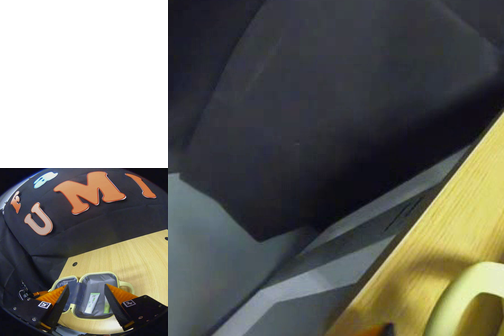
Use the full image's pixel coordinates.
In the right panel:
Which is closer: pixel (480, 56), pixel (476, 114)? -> pixel (480, 56)
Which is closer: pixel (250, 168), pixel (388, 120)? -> pixel (388, 120)
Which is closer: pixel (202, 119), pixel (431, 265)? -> pixel (431, 265)
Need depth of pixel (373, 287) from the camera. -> approximately 7.1 inches
